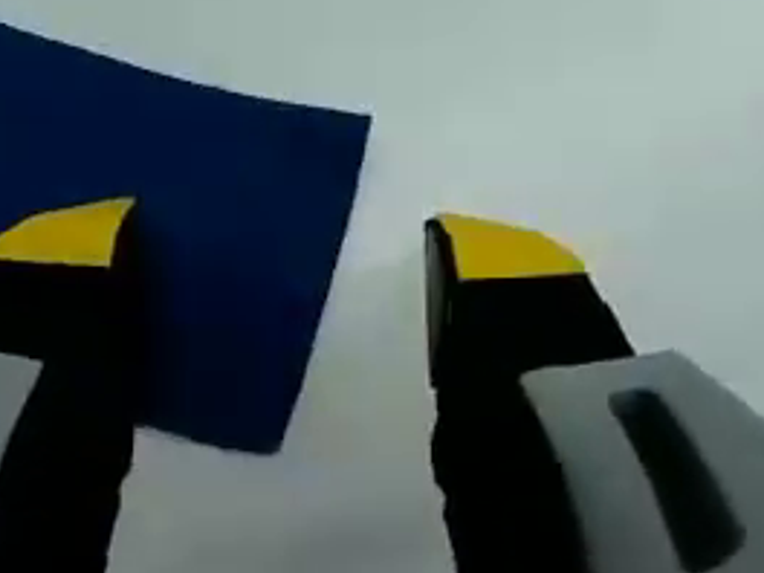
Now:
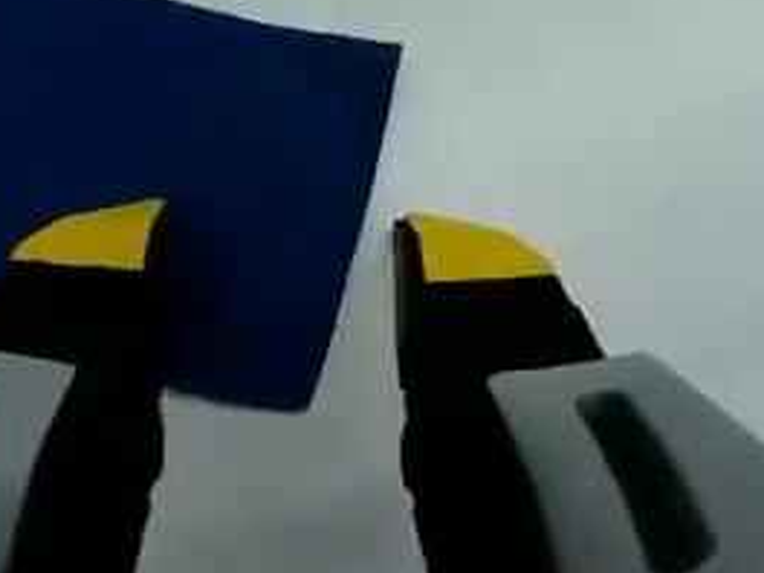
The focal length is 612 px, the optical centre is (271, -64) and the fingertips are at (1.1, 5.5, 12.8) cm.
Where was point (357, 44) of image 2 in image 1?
[329, 115]
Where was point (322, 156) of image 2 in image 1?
[293, 207]
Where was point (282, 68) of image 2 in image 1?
[257, 134]
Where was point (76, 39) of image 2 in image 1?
[67, 101]
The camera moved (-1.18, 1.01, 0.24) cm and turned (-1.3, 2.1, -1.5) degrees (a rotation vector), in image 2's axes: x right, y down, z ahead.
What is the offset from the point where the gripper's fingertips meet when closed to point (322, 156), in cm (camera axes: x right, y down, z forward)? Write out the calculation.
In image 1: (293, 207)
Lens distortion: large, but it has little effect on this depth
With the camera's turn undone = (293, 207) rotated by (1.3, -2.1, 1.5) degrees = (264, 191)
Parallax in x = 264 - 322 = -58 px
Pixels from centre = 264 - 271 = -7 px
Depth = (focal length * move right - pixels from centre * move ahead) / parallax = (612 * (-1.18) - (-7) * 0.24) / (-58) = (-722.16 - (-1.68)) / (-58) = -720.48 / (-58) = 12.4 cm
Right of the camera ≈ 1.1 cm
Down from the camera ≈ 4.7 cm
From the fingertips = (right, down, depth) - fingertips = (1.1, 4.7, 12.4) - (1.1, 5.5, 12.8) = (0.0, -0.8, -0.4) cm
Between the fingers? yes
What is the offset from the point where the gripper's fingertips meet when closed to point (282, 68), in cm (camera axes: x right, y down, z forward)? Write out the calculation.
In image 1: (257, 134)
Lens distortion: small
With the camera's turn undone = (257, 134) rotated by (1.3, -2.1, 1.5) degrees = (230, 118)
Parallax in x = 230 - 282 = -52 px
Pixels from centre = 230 - 271 = -41 px
Depth = (focal length * move right - pixels from centre * move ahead) / parallax = (612 * (-1.18) - (-41) * 0.24) / (-52) = (-722.16 - (-9.84)) / (-52) = -712.32 / (-52) = 13.7 cm
Right of the camera = (x - centre x) * depth / focal length = (282 - 271) * 13.7 / 612 = 0.2 cm
Down from the camera = (y - centre y) * depth / focal length = (68 - (-64)) * 13.7 / 612 = 3.0 cm
From the fingertips = (right, down, depth) - fingertips = (0.2, 3.0, 13.7) - (1.1, 5.5, 12.8) = (-0.9, -2.5, 0.9) cm
Between the fingers? no
